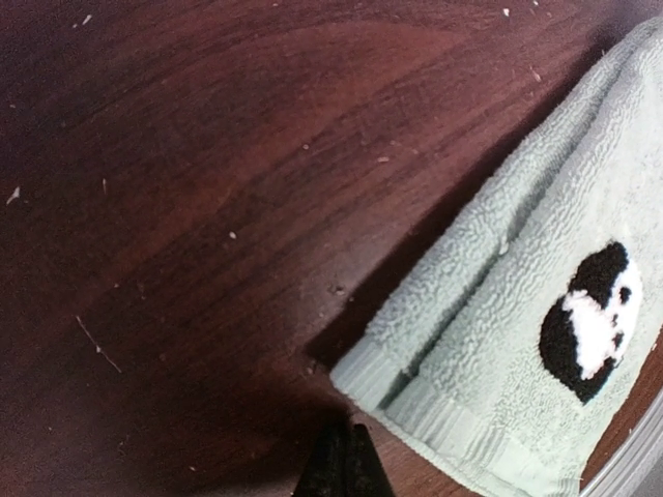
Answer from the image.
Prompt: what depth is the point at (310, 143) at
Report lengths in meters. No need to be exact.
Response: 0.08 meters

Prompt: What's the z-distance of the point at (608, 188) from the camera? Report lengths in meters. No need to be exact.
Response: 0.09 meters

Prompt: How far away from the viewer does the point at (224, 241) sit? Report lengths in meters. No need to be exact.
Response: 0.08 meters

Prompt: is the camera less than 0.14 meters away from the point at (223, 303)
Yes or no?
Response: Yes

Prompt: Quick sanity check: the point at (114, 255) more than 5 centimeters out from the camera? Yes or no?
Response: Yes

